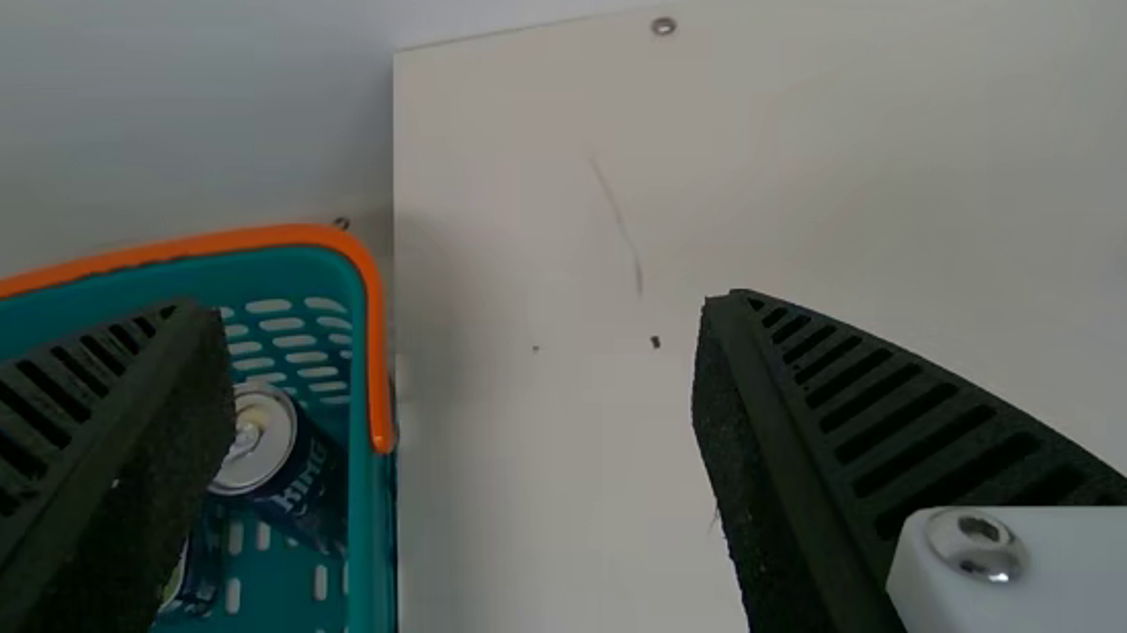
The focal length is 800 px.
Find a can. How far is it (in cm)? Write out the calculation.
Position in the image: (285, 466)
Edges: (263, 519), (315, 426)
Apparent size = sqrt((315 - 263)^2 + (519 - 426)^2) = 107 px
Actual size: about 5.2 cm
Depth = focal length * actual size / apparent size = 800 * 5.2 / 107 = 38.9 cm
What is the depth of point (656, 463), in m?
0.355
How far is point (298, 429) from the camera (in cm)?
37.8
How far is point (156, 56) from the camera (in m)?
0.499
